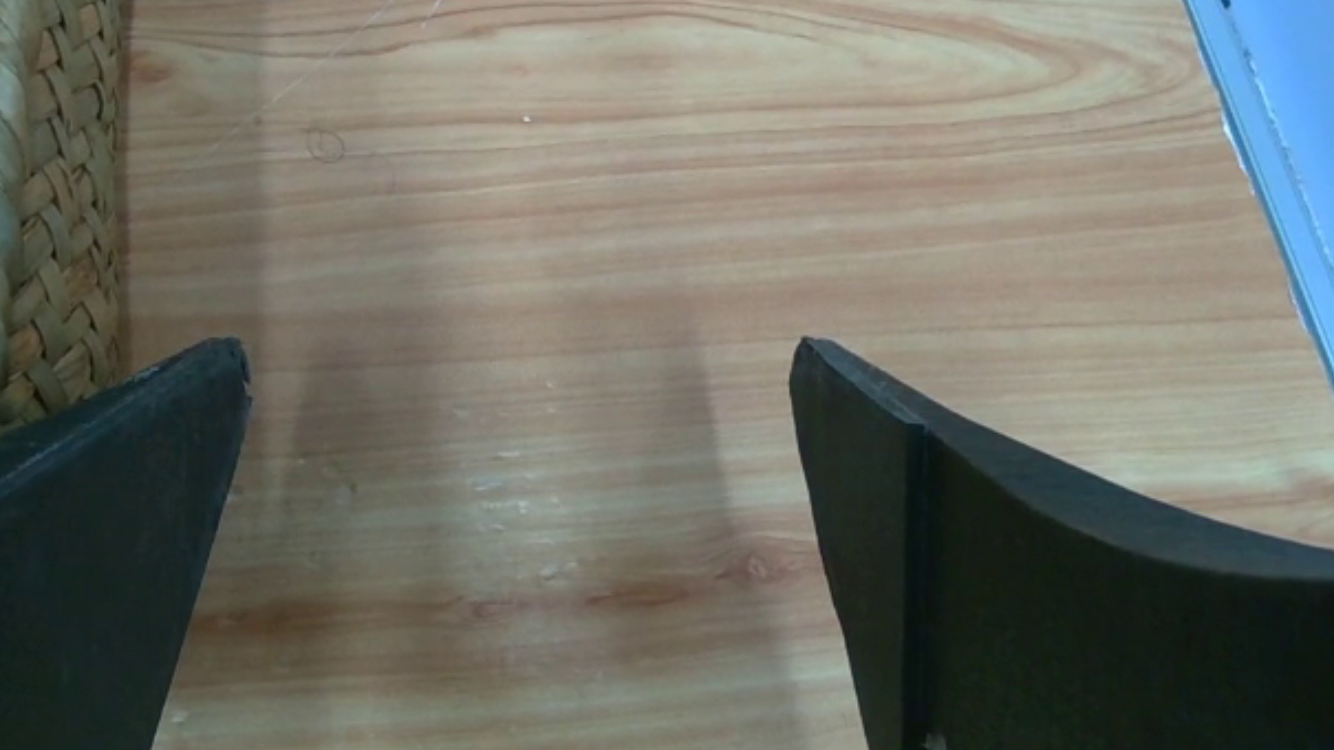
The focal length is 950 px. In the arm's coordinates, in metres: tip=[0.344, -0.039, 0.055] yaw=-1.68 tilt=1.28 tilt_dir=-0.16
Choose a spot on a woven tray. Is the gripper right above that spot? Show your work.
Woven tray: pixel (25, 102)
Where the gripper would land: (488, 421)
Error right in the image ≈ -0.078 m
Error up in the image ≈ 0.036 m
Image right, in the arm's axes = (cos(yaw), sin(yaw)) = (cos(-1.68), sin(-1.68)) = (-0.109, -0.994)
Image up, in the arm's axes = (-sin(yaw), cos(yaw)) = (0.994, -0.109)
Move = error right * image right + error up * image up = -0.078 * (-0.109, -0.994) + 0.036 * (0.994, -0.109) = (0.044, 0.074) m
New position = tip + move = (0.344, -0.039) + (0.044, 0.074) = (0.388, 0.035) m
Distance to move = sqrt(0.044^2 + 0.074^2) = 0.086 m
Lined up (within 0.02 m)? 0.086 >= 0.02, so no
